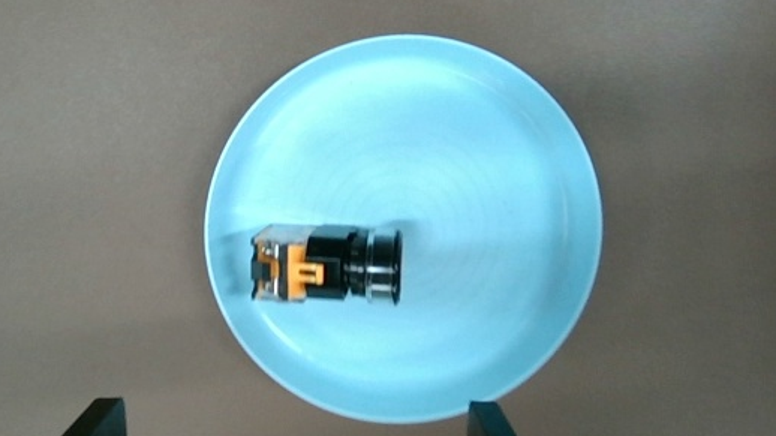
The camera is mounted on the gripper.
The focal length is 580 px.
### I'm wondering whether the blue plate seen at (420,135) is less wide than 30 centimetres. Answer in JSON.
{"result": true}

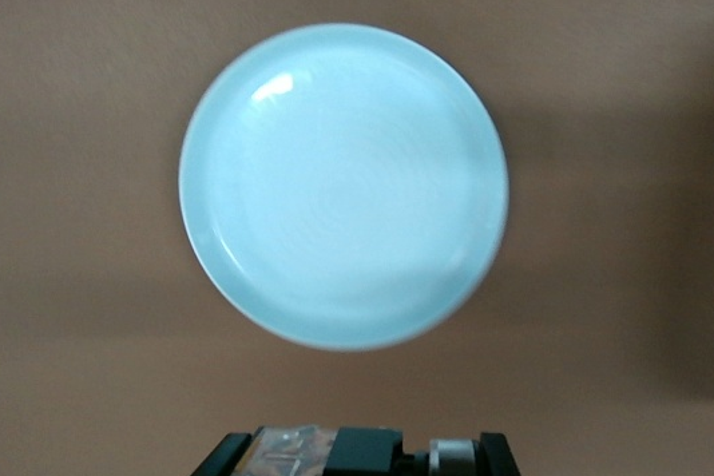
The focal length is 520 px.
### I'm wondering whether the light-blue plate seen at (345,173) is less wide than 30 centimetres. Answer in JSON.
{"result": true}

